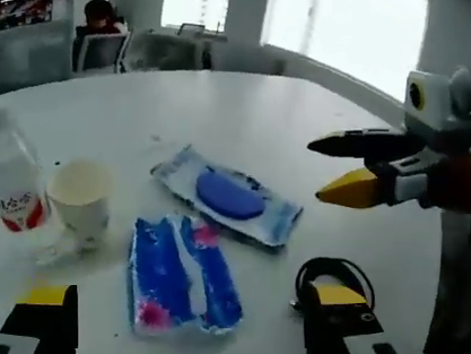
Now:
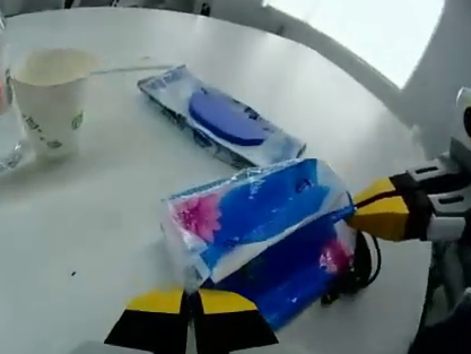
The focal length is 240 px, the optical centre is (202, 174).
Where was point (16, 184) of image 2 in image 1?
[61, 270]
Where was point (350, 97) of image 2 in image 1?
hidden
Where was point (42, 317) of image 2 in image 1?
out of view
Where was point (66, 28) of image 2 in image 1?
[77, 104]
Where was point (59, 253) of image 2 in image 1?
[105, 323]
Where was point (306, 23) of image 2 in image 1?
[304, 55]
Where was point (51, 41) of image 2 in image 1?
[65, 120]
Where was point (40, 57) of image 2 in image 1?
[65, 167]
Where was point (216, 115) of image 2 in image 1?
[220, 194]
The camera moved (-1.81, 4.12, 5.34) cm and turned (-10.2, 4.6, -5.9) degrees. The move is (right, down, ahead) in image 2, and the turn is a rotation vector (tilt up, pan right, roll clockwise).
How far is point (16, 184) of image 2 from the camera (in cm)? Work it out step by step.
In image 1: (61, 270)
Lens distortion: too large to triangulate
Depth by eye ~ 16.7 cm
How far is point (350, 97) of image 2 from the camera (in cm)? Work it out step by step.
In image 1: hidden, so can't triangulate
Depth by eye ~ 62.5 cm
